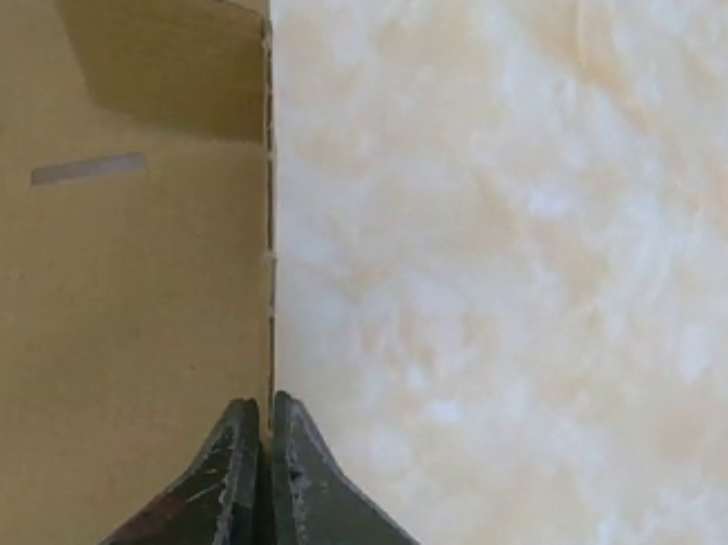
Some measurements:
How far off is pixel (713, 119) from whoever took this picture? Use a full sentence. From the viewpoint of this photo, pixel (713, 119) is 352 millimeters away.
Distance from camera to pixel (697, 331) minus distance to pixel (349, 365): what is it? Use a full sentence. From the camera, pixel (697, 331) is more distant than pixel (349, 365) by 71 millimeters.
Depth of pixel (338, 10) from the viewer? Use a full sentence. In this image, the depth of pixel (338, 10) is roughly 277 millimeters.
